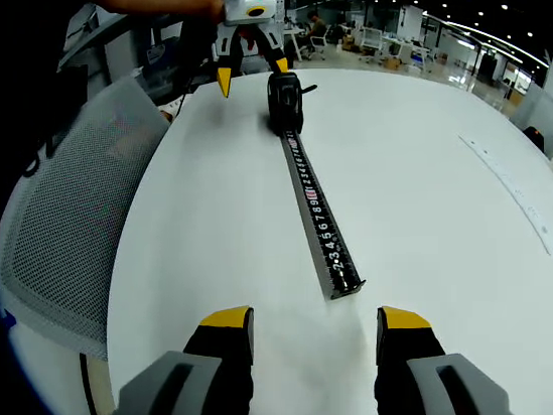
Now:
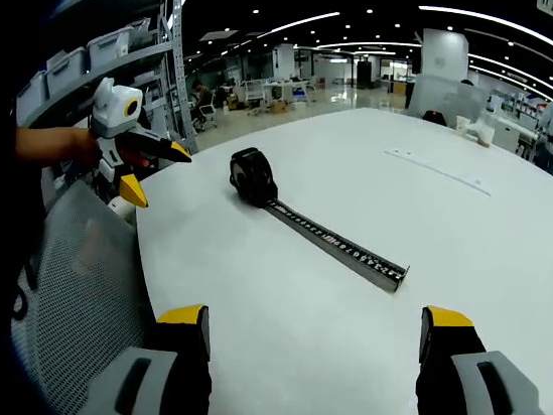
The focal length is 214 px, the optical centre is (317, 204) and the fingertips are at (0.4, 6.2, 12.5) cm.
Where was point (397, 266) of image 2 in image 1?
[355, 270]
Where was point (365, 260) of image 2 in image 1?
[326, 239]
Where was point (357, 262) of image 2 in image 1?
[316, 236]
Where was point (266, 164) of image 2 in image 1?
[295, 92]
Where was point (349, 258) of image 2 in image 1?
[312, 226]
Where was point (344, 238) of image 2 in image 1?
[327, 201]
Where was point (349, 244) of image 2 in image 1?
[325, 210]
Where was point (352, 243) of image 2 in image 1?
[329, 211]
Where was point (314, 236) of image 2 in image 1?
[300, 183]
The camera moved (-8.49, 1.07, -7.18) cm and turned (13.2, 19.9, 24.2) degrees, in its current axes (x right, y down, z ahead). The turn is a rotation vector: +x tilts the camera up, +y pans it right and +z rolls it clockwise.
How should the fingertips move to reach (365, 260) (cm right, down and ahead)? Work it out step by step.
Match in image 1: (326, 239)
Lens distortion: small
With the camera's turn undone = (326, 239) rotated by (-13.2, -19.9, -24.2) degrees = (276, 303)
Disparity in x = 276 - 365 = -89 px
Pixels from centre = 276 - 317 = -41 px
Depth = (focal length × move right - pixels from centre × move ahead) / disparity = (214 × (-8.49) - (-41) × (-7.18)) / (-89) = (-1816.86 - 294.38) / (-89) = -2111.24 / (-89) = 23.7 cm
Right of the camera ≈ 5.5 cm
Down from the camera ≈ 6.5 cm
Offset = (right, down, depth) - fingertips = (5.5, 6.5, 23.7) - (0.4, 6.2, 12.5) = (5.1, 0.3, 11.2) cm
Between the fingers? no
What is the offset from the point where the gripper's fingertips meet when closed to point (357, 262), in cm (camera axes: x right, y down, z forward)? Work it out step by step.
Match in image 1: (316, 236)
Lens distortion: small
With the camera's turn undone = (316, 236) rotated by (-13.2, -19.9, -24.2) degrees = (265, 305)
Disparity in x = 265 - 357 = -92 px
Pixels from centre = 265 - 317 = -52 px
Depth = (focal length × move right - pixels from centre × move ahead) / disparity = (214 × (-8.49) - (-52) × (-7.18)) / (-92) = (-1816.86 - 373.36) / (-92) = -2190.22 / (-92) = 23.8 cm
Right of the camera ≈ 4.6 cm
Down from the camera ≈ 6.7 cm
Offset = (right, down, depth) - fingertips = (4.6, 6.7, 23.8) - (0.4, 6.2, 12.5) = (4.2, 0.5, 11.3) cm
Between the fingers? no
